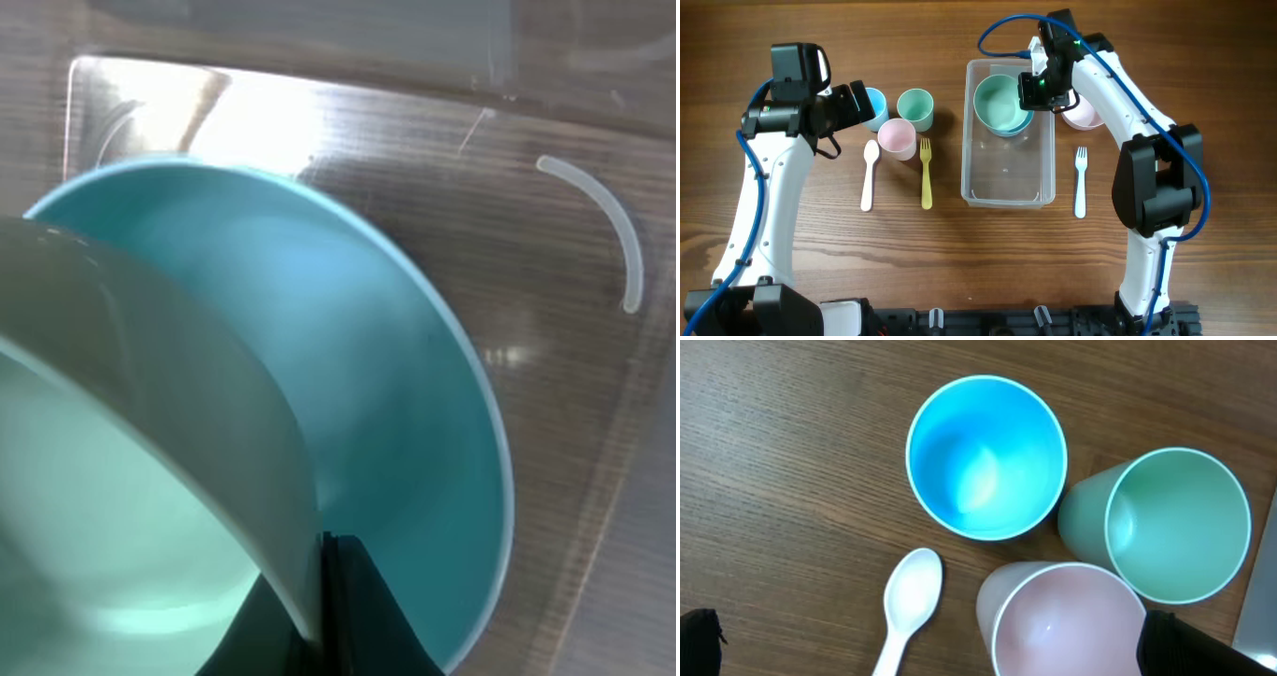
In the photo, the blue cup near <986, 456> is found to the right of the gripper.
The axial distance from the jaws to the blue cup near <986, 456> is 19.1 cm.
